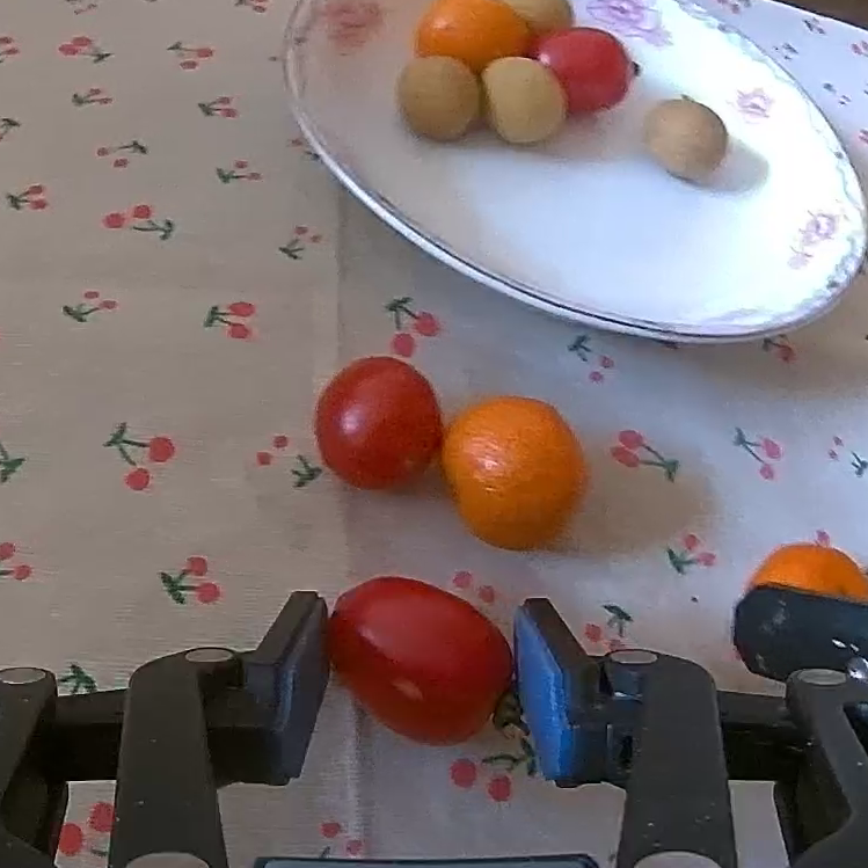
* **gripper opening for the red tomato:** 1.3 inches
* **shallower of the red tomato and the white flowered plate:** the red tomato
